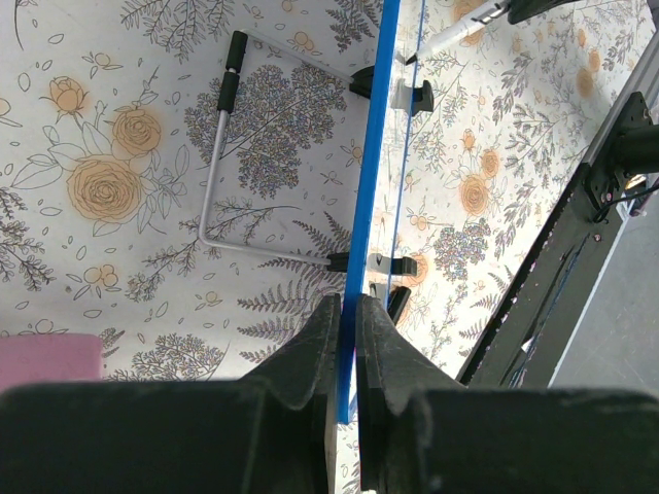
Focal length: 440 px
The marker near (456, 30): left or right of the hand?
Right

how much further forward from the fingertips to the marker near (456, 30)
Roughly 15.9 centimeters

